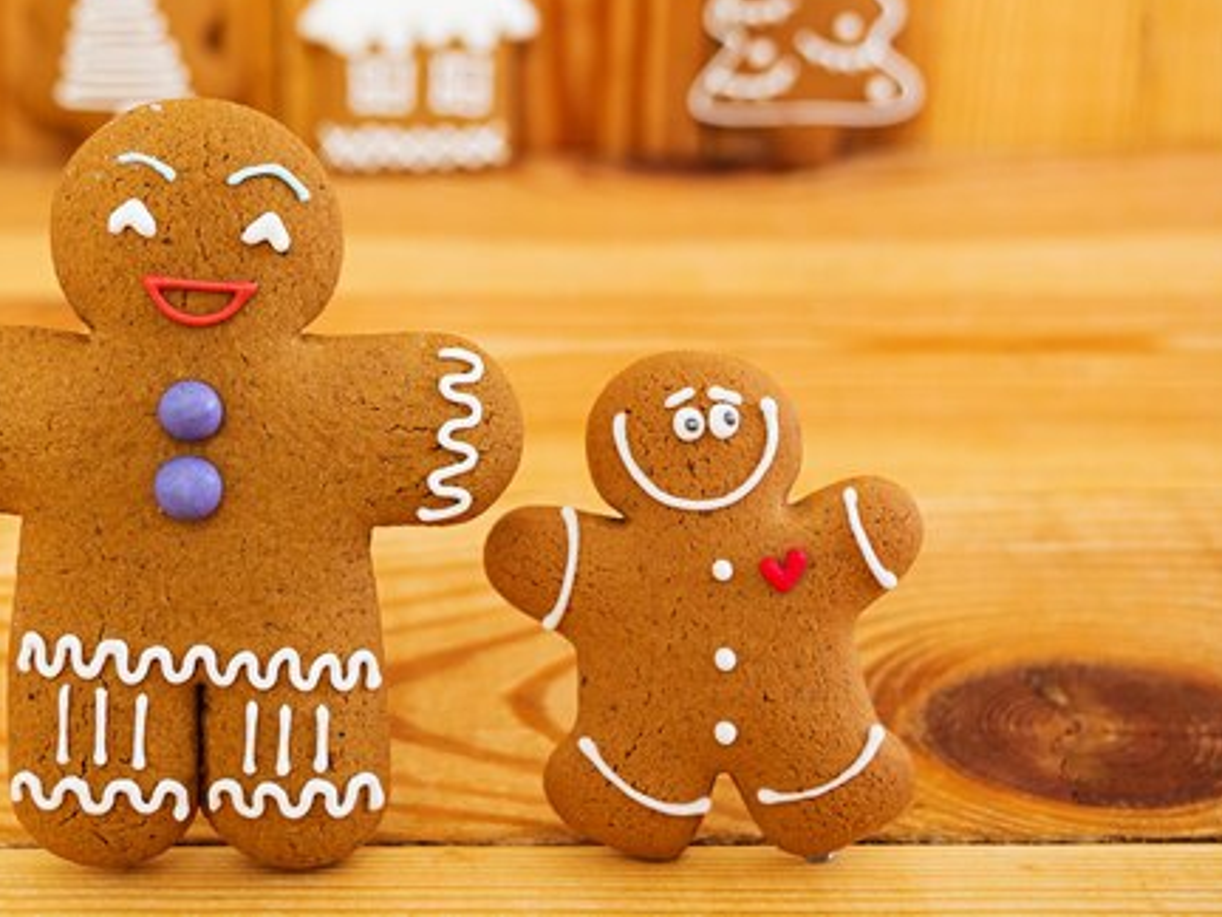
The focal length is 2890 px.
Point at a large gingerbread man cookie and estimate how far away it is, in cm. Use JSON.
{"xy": [196, 493], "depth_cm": 48.5}
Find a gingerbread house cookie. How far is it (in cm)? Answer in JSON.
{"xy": [417, 49], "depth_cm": 83.7}
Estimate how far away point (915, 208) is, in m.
0.830
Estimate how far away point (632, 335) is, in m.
0.730
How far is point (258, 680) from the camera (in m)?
0.492
